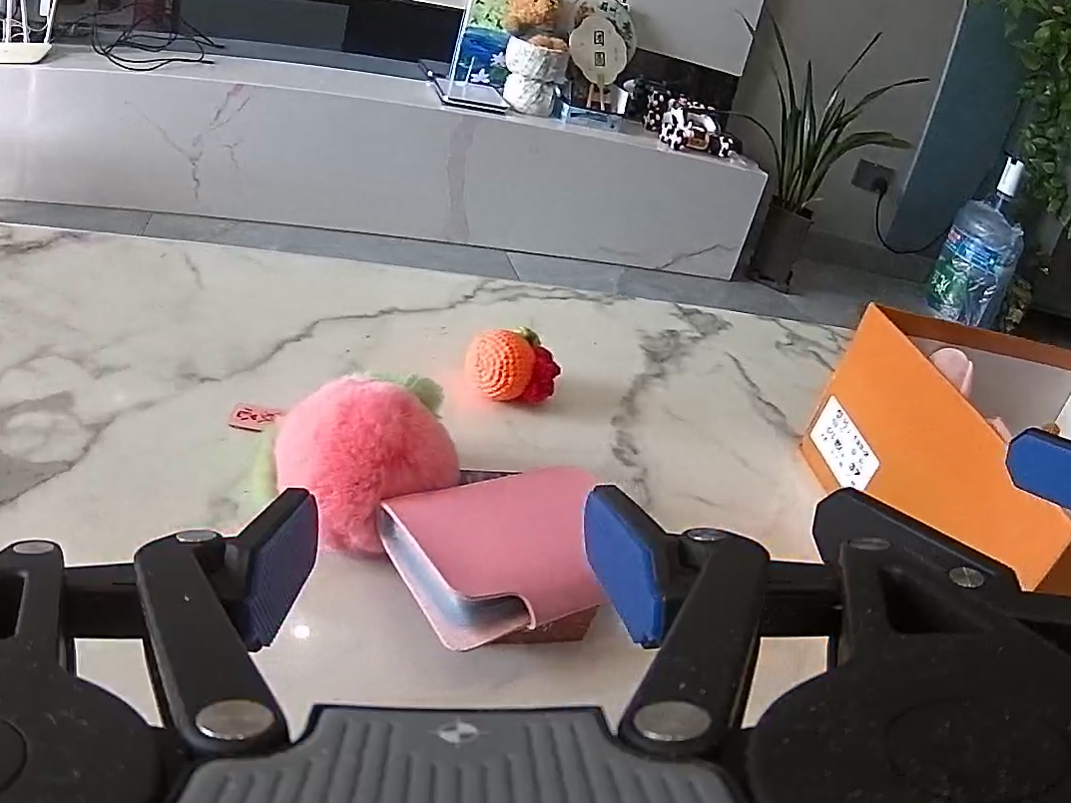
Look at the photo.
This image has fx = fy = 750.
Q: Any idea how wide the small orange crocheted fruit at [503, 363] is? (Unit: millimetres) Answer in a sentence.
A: Measured across, the small orange crocheted fruit at [503, 363] comes to 42 millimetres.
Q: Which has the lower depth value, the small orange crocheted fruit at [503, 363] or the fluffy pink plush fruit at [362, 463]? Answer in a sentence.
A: Depth-wise, of the small orange crocheted fruit at [503, 363] and the fluffy pink plush fruit at [362, 463], the nearer is the fluffy pink plush fruit.
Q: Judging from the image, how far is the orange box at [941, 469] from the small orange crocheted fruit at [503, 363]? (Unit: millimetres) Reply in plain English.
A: Straight-line distance, the orange box to the small orange crocheted fruit at [503, 363]: 264 millimetres.
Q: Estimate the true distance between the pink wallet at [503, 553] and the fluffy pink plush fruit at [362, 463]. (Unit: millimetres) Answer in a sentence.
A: The straight-line distance between the pink wallet and the fluffy pink plush fruit at [362, 463] is 69 millimetres.
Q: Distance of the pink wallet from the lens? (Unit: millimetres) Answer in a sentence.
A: The pink wallet appears at a camera distance of 285 millimetres.
